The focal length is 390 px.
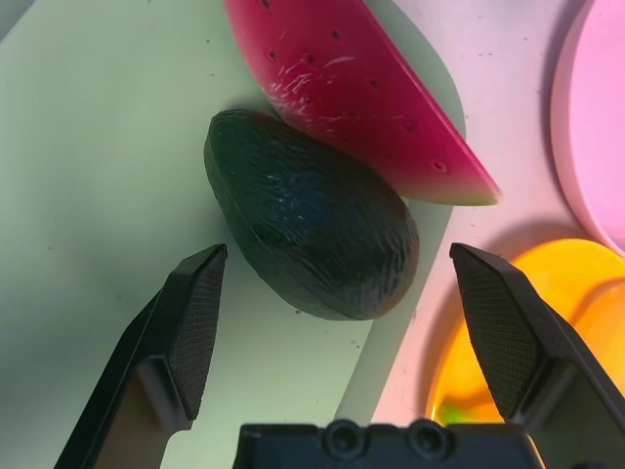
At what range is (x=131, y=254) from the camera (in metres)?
0.145

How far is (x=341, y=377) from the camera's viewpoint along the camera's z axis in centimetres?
17.8

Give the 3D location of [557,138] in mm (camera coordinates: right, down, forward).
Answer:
(135, -52, 206)

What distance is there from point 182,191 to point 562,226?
0.208m

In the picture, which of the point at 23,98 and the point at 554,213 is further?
the point at 554,213

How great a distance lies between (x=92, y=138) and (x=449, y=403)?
205mm

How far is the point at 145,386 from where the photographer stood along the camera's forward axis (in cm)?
7.9

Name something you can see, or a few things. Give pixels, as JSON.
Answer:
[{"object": "dark green avocado", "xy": [310, 213]}]

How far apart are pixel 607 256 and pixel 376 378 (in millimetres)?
147

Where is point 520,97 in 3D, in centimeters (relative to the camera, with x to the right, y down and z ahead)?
(11.2, -7.2, 20.1)

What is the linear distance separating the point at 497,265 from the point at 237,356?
0.107 metres

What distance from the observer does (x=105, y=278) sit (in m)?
0.143

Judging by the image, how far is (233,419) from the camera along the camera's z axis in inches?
6.40

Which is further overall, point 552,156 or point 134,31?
point 552,156

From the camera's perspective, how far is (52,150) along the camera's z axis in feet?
0.444

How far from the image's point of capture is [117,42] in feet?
0.445

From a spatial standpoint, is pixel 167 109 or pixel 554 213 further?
pixel 554 213

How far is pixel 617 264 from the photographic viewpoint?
0.215m
